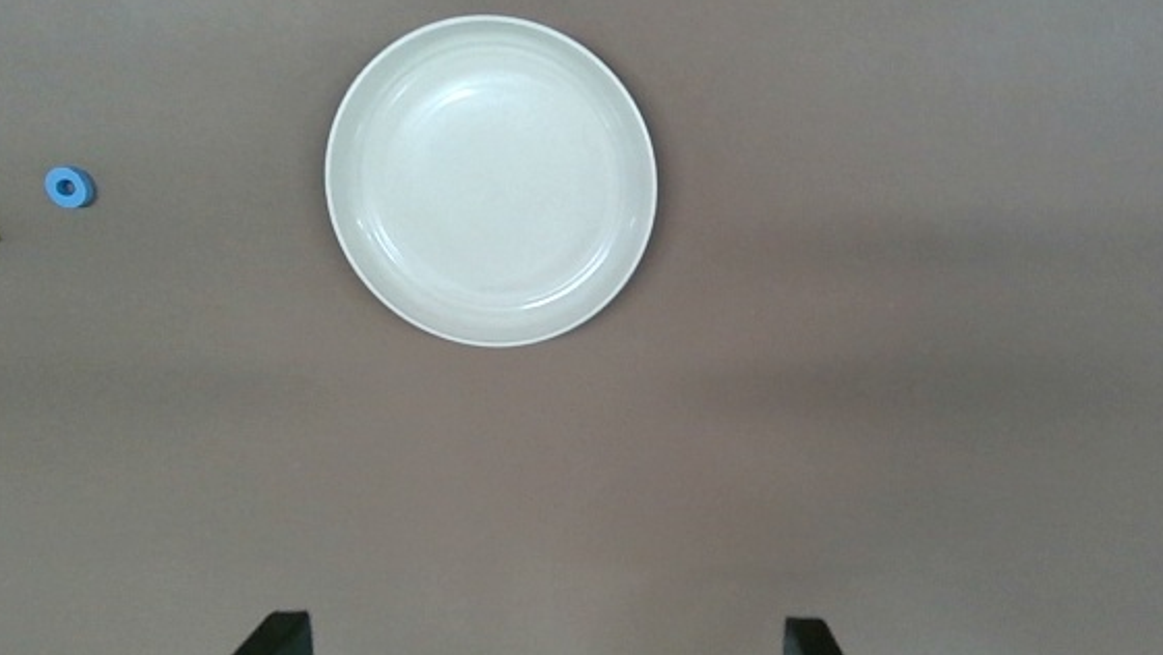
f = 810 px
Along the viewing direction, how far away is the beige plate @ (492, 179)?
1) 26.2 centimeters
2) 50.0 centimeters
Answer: 2)
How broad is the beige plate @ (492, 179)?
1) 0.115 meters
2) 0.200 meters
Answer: 2)
